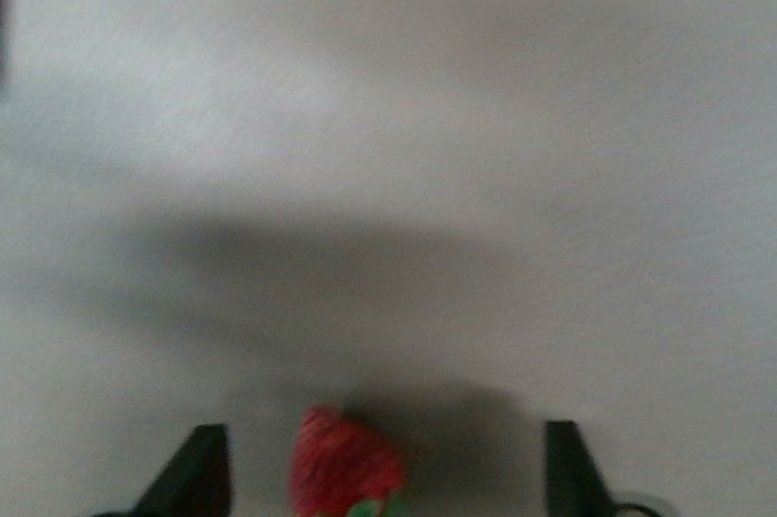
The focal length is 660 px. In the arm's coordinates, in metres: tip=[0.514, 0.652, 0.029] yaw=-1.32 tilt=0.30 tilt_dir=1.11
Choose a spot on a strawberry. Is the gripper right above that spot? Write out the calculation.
Strawberry: at (348, 477)
Where the gripper would land: (407, 423)
Offset right in the image ≈ -0.012 m
Offset up in the image ≈ -0.010 m
Image right, in the arm's axes = (cos(yaw), sin(yaw)) = (cos(-1.32), sin(-1.32)) = (0.248, -0.969)
Image up, in the arm's axes = (-sin(yaw), cos(yaw)) = (0.969, 0.248)
Move = offset right × image right + offset up × image up = -0.012 × (0.248, -0.969) + (-0.010) × (0.969, 0.248) = (-0.013, 0.009) m
Goal = tip + move = (0.514, 0.652) + (-0.013, 0.009) = (0.501, 0.661) m
Distance to move = √((-0.013)² + 0.009²) = 0.016 m
Lined up (within 0.02 m)? 0.016 < 0.02, so yes
